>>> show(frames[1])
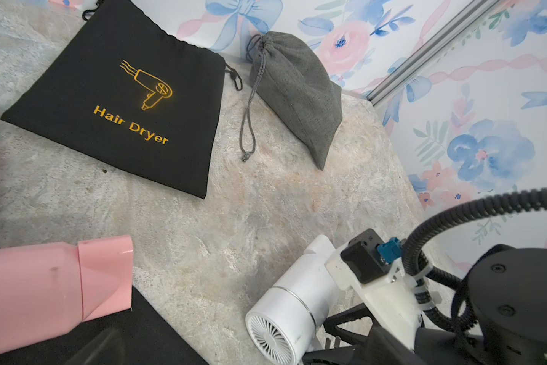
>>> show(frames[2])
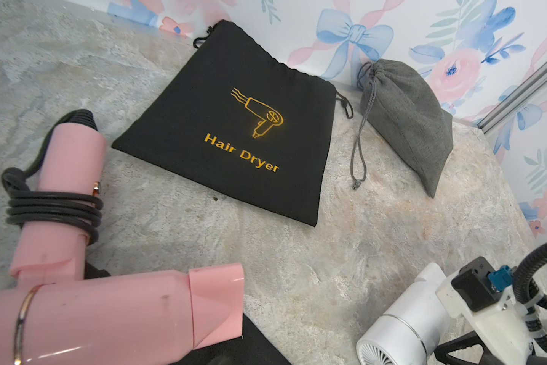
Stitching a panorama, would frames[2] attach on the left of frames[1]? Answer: yes
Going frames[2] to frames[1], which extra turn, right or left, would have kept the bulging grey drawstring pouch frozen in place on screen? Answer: left
